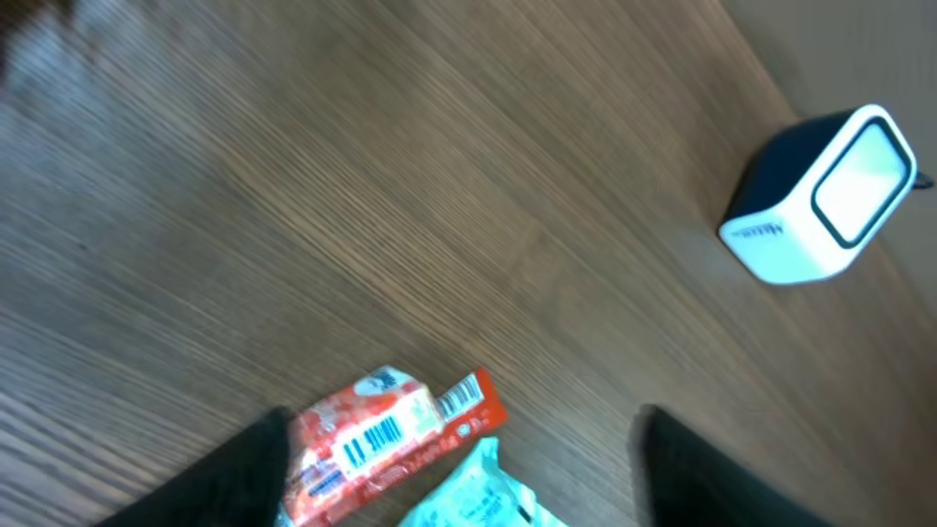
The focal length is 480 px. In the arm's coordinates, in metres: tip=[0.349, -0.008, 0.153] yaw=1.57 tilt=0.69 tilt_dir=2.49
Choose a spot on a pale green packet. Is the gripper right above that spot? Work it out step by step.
Pale green packet: at (479, 498)
Spot straight below the gripper: (320, 351)
Offset right in the picture ≈ 0.081 m
Offset up in the picture ≈ -0.079 m
Picture right, in the arm's axes = (cos(yaw), sin(yaw)) = (cos(1.57), sin(1.57)) = (0.001, 1.000)
Picture up, in the arm's axes = (-sin(yaw), cos(yaw)) = (-1.000, 0.001)
Move = offset right * picture right + offset up * picture up = 0.081 * (0.001, 1.000) + (-0.079) * (-1.000, 0.001) = (0.079, 0.081) m
Target = tip + move = (0.349, -0.008) + (0.079, 0.081) = (0.428, 0.073) m
Length of the move = sqrt(0.079^2 + 0.081^2) = 0.113 m
Lined up (within 0.02 m)? 0.113 >= 0.02, so no
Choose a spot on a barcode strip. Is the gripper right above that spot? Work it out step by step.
Barcode strip: at (460, 400)
Spot straight below the gripper: (320, 351)
Offset right in the picture ≈ 0.076 m
Offset up in the picture ≈ -0.030 m
Picture right, in the arm's axes = (cos(yaw), sin(yaw)) = (cos(1.57), sin(1.57)) = (0.001, 1.000)
Picture up, in the arm's axes = (-sin(yaw), cos(yaw)) = (-1.000, 0.001)
Move = offset right * picture right + offset up * picture up = 0.076 * (0.001, 1.000) + (-0.030) * (-1.000, 0.001) = (0.030, 0.076) m
Target = tip + move = (0.349, -0.008) + (0.030, 0.076) = (0.379, 0.068) m
Length of the move = sqrt(0.030^2 + 0.076^2) = 0.082 m
Lined up (within 0.02 m)? 0.082 >= 0.02, so no
